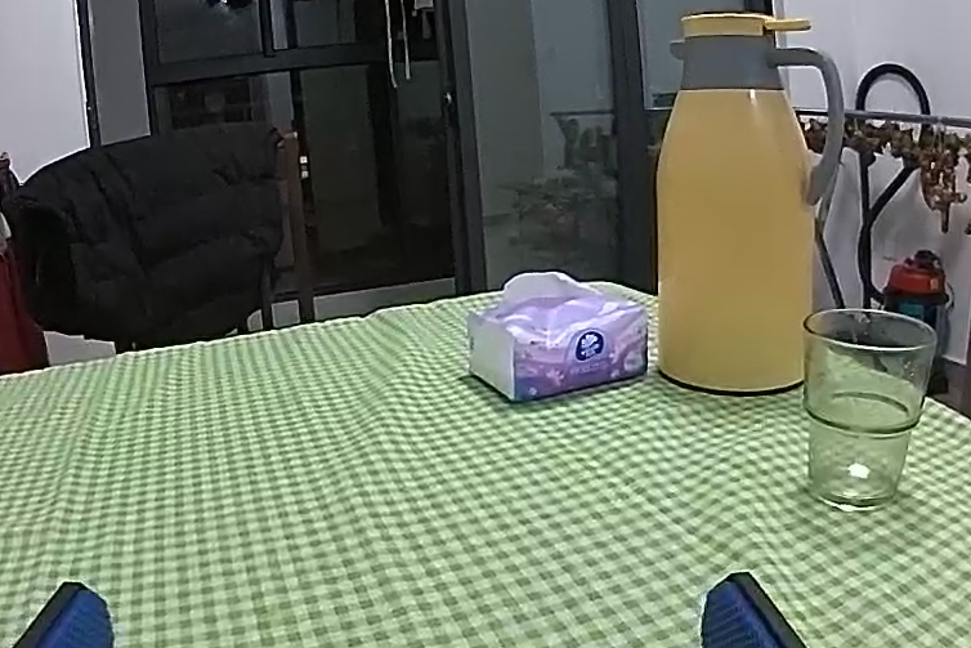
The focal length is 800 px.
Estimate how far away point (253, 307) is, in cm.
133.6
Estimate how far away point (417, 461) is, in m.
0.550
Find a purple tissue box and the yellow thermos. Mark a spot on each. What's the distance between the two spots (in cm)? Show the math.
Purple tissue box: pixel (554, 351), depth ≈ 62.5 cm
Yellow thermos: pixel (735, 208), depth ≈ 57.3 cm
Offset across the image ≈ 17.8 cm
Depth offset = 62.5 - 57.3 = 5.2 cm
Straight-line distance = √(offset across the image² + depth offset²) = √(17.8² + 5.2²) = 18.5 cm
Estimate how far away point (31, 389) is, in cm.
78.9
